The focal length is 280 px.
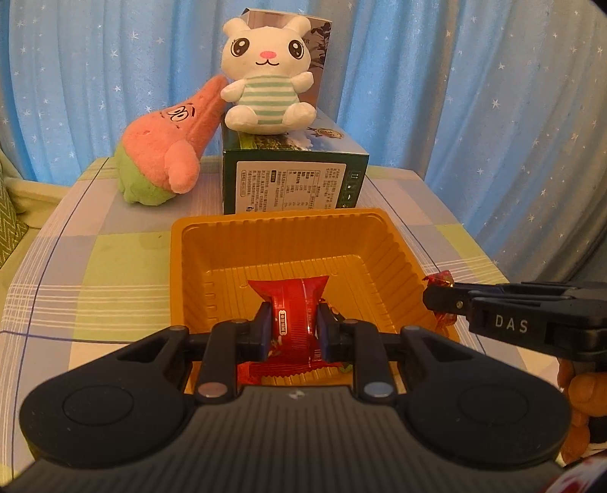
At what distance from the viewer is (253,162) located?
13.53 inches

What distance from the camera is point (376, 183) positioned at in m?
0.58

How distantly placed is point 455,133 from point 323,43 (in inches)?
19.55

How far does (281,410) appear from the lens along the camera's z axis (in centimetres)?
5.4

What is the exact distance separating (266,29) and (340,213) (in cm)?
26.7

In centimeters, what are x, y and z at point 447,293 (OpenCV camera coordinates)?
(10.1, 3.6, 16.8)

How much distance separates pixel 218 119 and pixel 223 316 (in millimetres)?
314

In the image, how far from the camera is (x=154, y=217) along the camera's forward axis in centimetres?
39.4

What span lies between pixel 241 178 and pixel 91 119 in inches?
27.49

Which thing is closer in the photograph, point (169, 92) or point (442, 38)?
point (442, 38)

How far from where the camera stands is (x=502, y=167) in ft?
2.17

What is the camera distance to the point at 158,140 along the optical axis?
36.1cm

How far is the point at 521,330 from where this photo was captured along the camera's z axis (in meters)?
0.09

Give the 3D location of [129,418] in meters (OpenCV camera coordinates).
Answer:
(-0.036, 0.038, 0.044)

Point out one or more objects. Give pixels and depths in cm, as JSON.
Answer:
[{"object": "striped shirt", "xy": [265, 80], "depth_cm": 31.4}, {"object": "printed label", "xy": [292, 178], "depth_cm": 37.2}, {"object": "red foil snack packet", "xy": [293, 303], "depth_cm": 14.4}, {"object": "counter", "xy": [113, 265], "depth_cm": 31.5}]

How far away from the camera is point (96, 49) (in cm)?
49.8

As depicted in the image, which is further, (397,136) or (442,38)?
(397,136)

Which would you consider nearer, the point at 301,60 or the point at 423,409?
the point at 423,409
